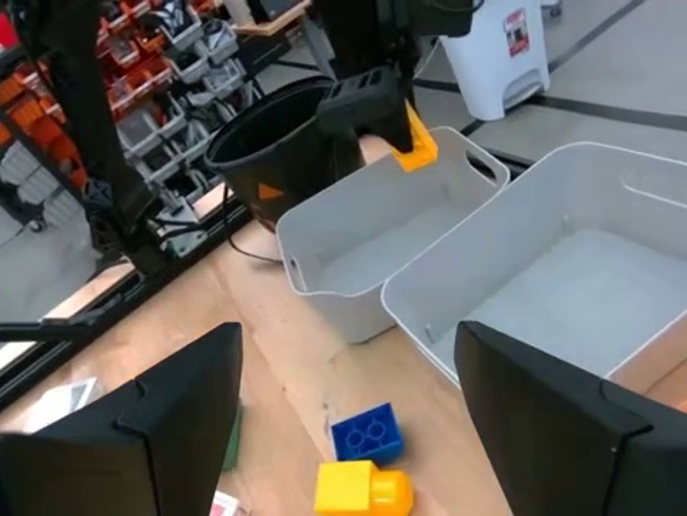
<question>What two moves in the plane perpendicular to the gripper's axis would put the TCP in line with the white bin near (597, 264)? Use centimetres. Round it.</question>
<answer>It's 21 centimetres right and 7 centimetres down in the gripper's frame.</answer>
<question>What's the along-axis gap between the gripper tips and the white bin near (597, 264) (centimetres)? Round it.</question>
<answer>Around 23 centimetres to go.</answer>
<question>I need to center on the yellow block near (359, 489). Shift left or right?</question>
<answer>Confirmed: right.</answer>
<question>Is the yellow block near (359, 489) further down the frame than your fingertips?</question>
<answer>Yes.</answer>
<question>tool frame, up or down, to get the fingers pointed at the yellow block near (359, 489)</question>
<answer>You'd move down.</answer>
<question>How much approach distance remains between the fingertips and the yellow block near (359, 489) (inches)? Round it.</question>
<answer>Still 5 inches.</answer>
